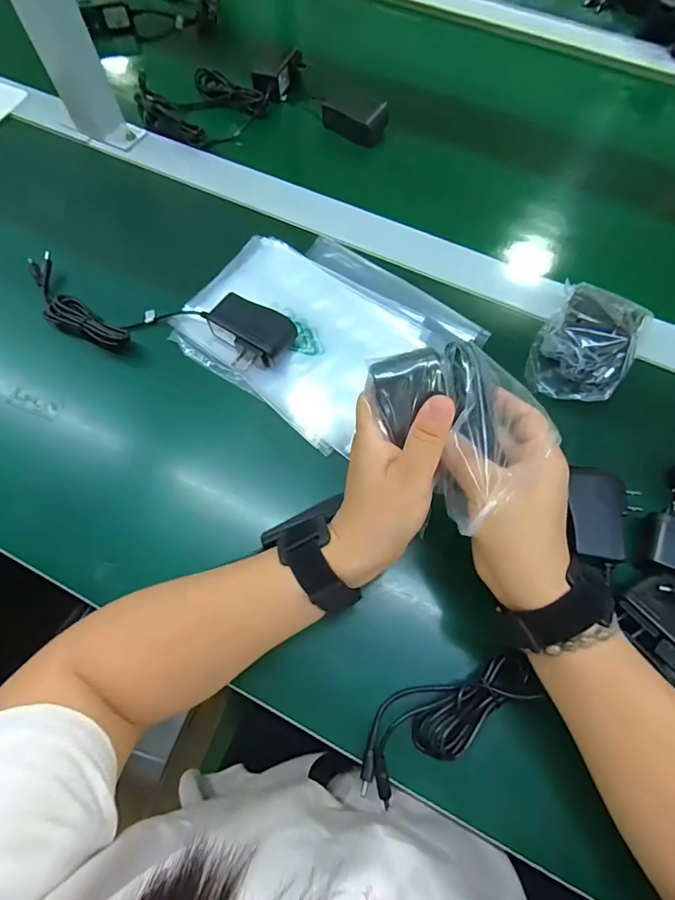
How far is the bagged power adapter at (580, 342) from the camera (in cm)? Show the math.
Edges: (603, 289), (559, 400)
True span: about 10.4 cm
Span in the image = sqrt((603 - 559)^2 + (400 - 289)^2) = 119 px
Focal length: about 440 px
Distance from the camera = focal length * true span / span in the image = 440 * 10.4 / 119 = 38.5 cm
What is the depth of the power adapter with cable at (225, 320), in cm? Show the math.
Edges: (32, 276), (297, 336)
True span: about 25.2 cm
Span in the image = sqrt((297 - 32)^2 + (336 - 276)^2) = 272 px
Distance from the camera = focal length * true span / span in the image = 440 * 25.2 / 272 = 40.8 cm
